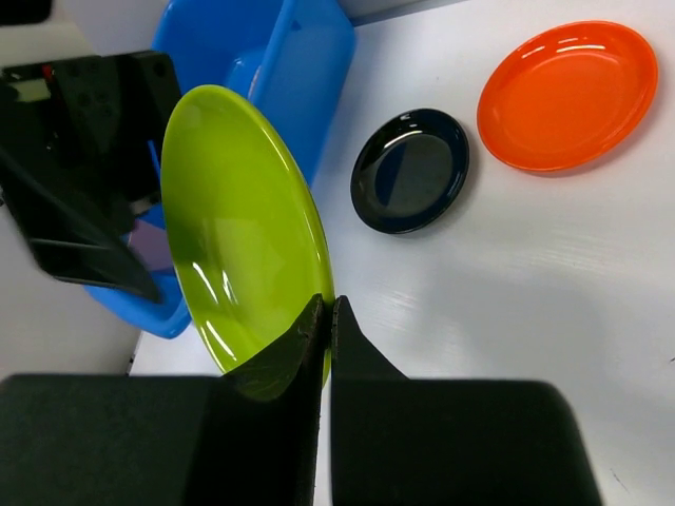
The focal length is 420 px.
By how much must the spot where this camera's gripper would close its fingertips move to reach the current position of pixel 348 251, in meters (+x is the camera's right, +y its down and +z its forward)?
(0.008, -0.017, 0.356)

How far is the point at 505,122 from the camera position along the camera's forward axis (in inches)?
16.28

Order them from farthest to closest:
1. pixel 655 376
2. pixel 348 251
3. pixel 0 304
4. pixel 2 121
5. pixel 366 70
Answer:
1. pixel 0 304
2. pixel 366 70
3. pixel 348 251
4. pixel 655 376
5. pixel 2 121

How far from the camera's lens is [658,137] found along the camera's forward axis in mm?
335

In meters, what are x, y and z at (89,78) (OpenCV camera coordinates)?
(-0.137, -0.091, 0.218)

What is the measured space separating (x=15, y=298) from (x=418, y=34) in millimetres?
731

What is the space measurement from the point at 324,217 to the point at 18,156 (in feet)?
1.246

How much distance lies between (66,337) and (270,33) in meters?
0.635

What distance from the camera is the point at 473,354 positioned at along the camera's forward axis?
1.255ft

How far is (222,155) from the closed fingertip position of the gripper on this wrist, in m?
0.098

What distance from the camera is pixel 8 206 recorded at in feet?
0.656

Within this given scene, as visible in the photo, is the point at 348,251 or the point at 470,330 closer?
the point at 470,330

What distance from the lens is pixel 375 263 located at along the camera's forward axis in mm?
476

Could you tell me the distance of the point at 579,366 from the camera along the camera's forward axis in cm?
32.9

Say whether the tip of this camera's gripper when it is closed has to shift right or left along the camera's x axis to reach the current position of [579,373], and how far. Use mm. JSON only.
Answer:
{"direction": "right", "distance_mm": 192}

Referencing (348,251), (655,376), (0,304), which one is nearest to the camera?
(655,376)

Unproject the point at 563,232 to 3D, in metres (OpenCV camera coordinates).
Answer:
(0.191, -0.015, 0.362)

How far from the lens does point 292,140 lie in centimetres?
51.5

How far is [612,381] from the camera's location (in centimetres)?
31.3

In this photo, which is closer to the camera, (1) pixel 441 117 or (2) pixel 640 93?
(2) pixel 640 93

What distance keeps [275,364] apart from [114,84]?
0.716 ft

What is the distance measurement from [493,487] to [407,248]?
1.415ft

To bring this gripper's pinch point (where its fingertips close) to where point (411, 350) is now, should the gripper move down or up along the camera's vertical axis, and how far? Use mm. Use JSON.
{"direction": "down", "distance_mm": 83}

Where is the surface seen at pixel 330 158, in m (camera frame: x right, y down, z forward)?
(-0.022, -0.125, 0.565)

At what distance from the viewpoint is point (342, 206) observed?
1.740ft

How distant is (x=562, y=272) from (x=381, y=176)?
0.228 metres

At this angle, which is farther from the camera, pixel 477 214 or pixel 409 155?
pixel 409 155
